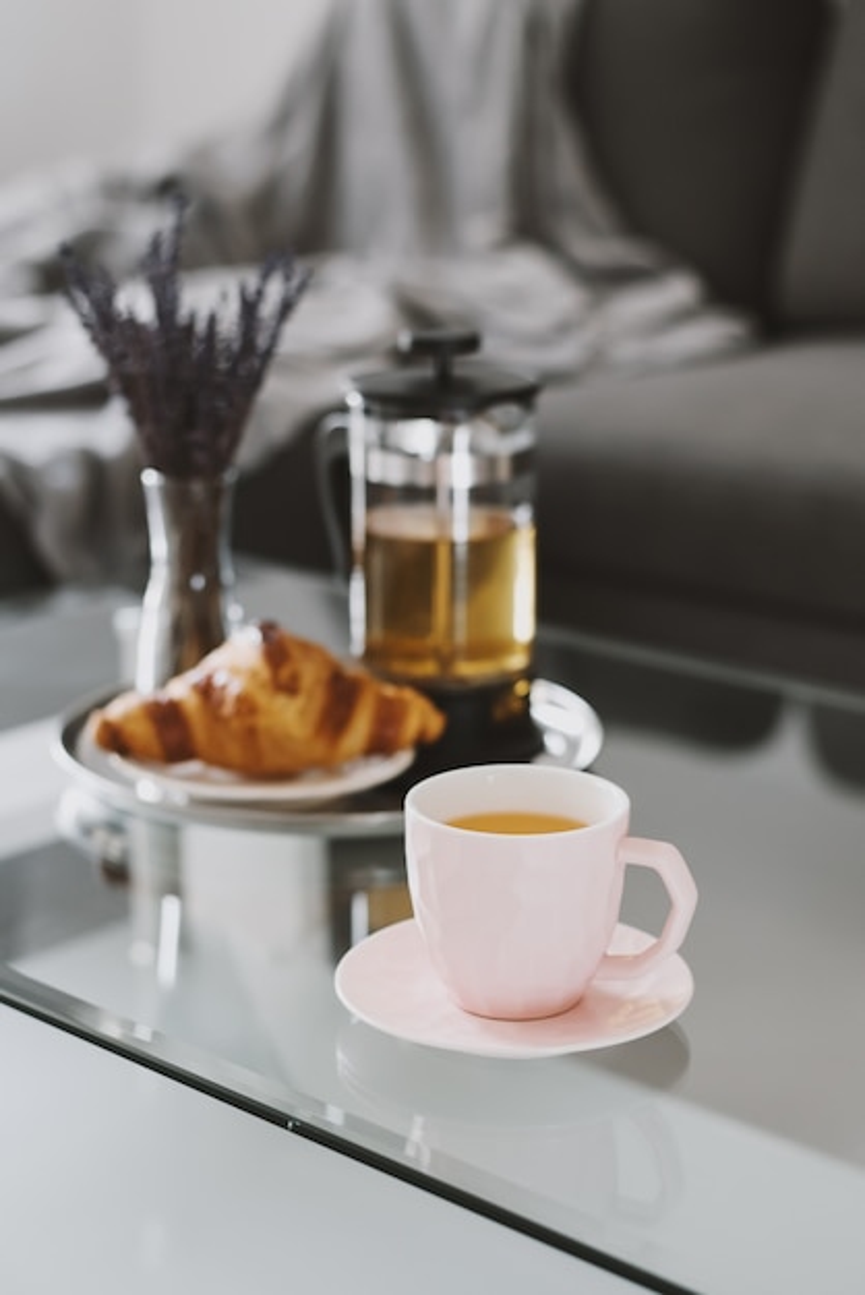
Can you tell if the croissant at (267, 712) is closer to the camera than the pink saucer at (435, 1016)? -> No.
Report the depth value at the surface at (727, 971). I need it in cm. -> ~118.8 centimetres.
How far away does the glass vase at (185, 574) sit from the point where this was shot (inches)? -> ~56.1 inches.
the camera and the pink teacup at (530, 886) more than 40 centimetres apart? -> Yes.
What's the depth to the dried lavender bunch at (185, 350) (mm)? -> ~1375 millimetres.
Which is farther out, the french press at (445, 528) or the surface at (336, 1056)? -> The french press at (445, 528).
